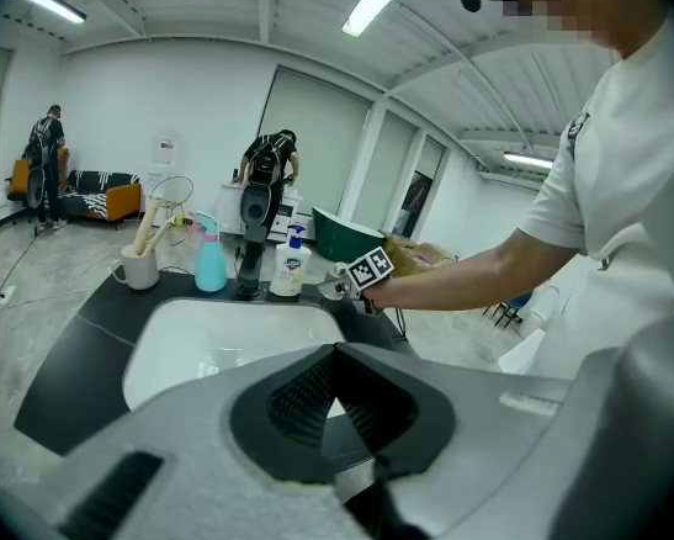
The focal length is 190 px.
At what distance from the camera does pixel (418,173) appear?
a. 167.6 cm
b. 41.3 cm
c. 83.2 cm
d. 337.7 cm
d
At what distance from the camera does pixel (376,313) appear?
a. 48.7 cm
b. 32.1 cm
a
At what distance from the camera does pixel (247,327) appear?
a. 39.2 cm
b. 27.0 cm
a
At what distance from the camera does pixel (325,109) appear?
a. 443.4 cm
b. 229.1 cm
b
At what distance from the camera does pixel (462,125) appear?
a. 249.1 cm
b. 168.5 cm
a
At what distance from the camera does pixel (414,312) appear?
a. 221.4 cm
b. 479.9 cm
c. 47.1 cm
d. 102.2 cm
a
